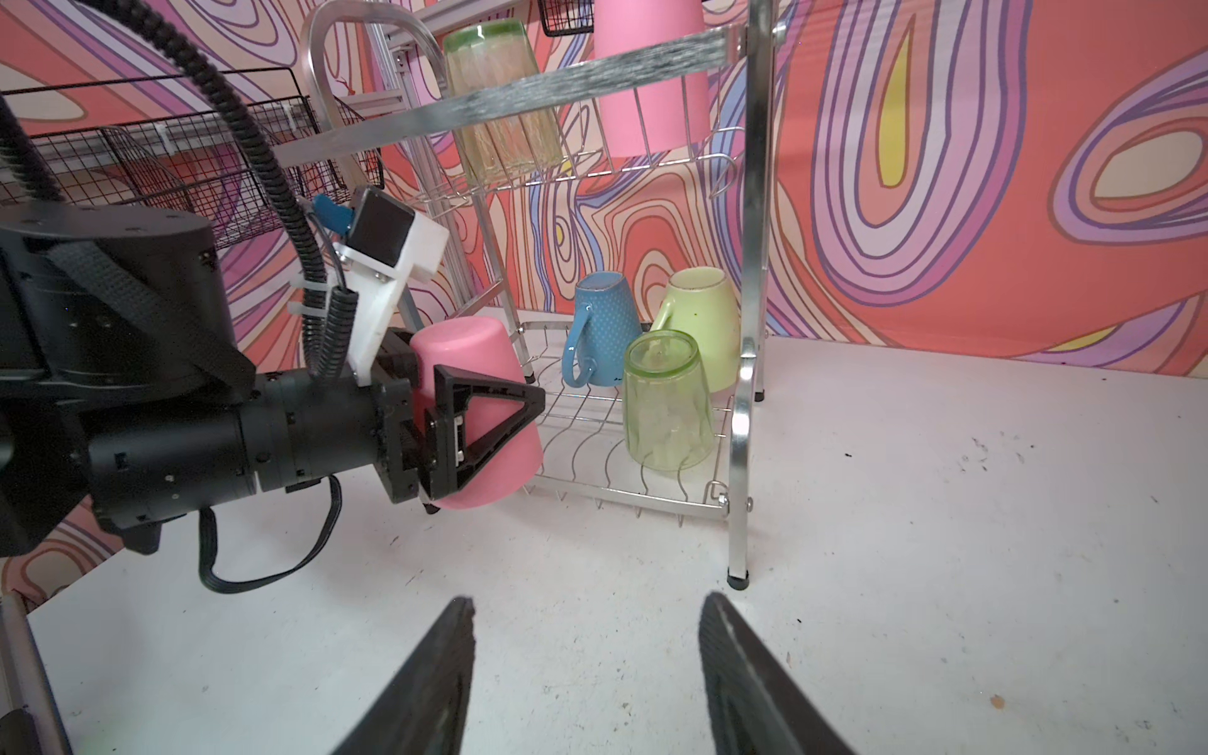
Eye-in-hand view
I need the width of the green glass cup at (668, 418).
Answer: 6.9 cm
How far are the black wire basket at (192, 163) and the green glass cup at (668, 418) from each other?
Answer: Best guess: 65.2 cm.
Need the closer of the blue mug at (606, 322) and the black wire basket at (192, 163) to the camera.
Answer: Going with the blue mug.
